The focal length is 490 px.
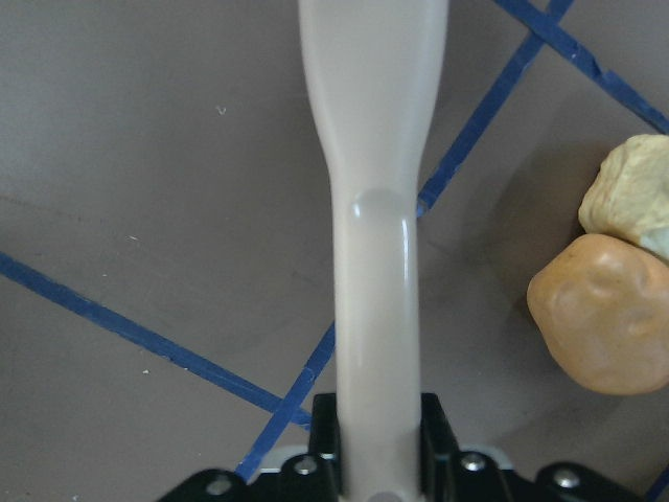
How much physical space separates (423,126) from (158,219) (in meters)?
0.150

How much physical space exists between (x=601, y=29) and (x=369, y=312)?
0.650 feet

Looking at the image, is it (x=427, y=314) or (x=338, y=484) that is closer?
(x=338, y=484)

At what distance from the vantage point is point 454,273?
0.264m

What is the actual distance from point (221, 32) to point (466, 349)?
20.7 cm

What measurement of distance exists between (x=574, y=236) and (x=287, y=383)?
0.174m

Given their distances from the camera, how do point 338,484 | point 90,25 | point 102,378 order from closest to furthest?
point 338,484, point 90,25, point 102,378

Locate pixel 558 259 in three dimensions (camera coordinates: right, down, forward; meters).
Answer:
(0.101, 0.005, 0.229)

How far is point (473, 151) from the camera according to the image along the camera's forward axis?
0.248 meters

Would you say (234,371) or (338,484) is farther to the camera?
(234,371)

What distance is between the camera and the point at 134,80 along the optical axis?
221 mm

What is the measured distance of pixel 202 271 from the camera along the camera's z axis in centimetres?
24.7

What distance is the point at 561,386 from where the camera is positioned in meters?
0.290

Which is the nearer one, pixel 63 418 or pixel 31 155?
pixel 31 155

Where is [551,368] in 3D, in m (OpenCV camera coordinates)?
(0.121, 0.069, 0.285)

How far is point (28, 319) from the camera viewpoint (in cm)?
24.2

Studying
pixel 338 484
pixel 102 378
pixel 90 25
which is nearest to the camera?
pixel 338 484

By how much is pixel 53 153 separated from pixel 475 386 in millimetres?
252

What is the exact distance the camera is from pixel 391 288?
0.135 meters

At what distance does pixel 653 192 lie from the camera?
214 millimetres

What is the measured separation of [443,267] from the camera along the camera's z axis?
26.2 cm

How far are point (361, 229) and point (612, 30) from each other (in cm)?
18.8

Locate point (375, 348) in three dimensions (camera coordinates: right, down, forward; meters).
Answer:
(0.009, 0.027, 0.134)
